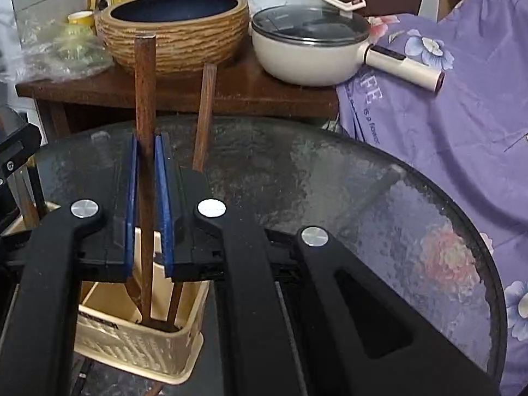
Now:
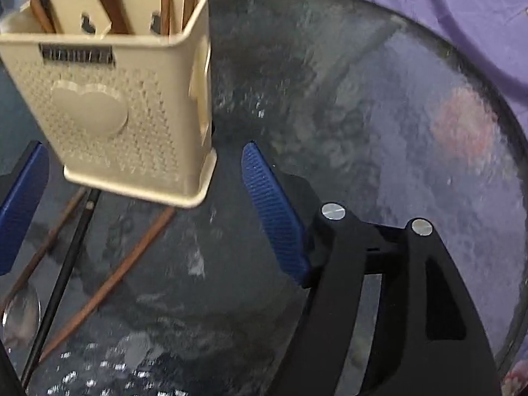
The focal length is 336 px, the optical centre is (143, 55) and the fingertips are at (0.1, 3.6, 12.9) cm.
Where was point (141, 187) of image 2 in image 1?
[129, 364]
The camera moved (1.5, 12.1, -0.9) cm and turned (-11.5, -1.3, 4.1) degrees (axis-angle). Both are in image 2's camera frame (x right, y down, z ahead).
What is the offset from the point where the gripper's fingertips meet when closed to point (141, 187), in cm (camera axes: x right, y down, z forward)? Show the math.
Match in image 1: (129, 364)
Lens distortion: too large to triangulate
Depth ≈ 25.9 cm
Right of the camera ≈ -0.2 cm
Down from the camera ≈ 10.8 cm
From the fingertips = (right, down, depth) - fingertips = (-0.2, 10.8, 25.9) - (0.1, 3.6, 12.9) = (-0.3, 7.2, 13.0) cm
Would closing now pinch that exact spot? no
